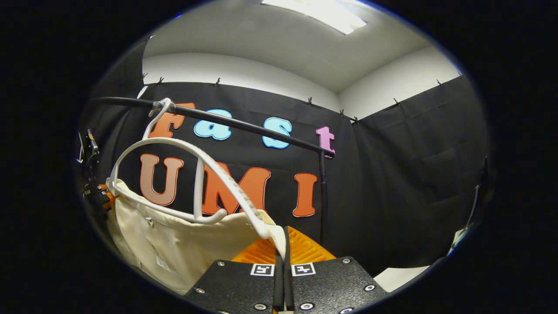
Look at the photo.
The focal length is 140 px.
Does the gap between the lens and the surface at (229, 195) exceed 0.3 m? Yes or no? yes
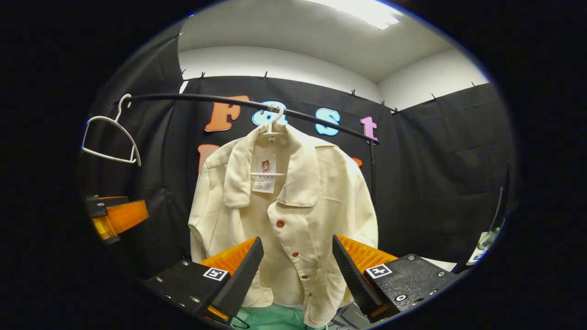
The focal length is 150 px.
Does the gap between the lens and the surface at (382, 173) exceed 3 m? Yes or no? no
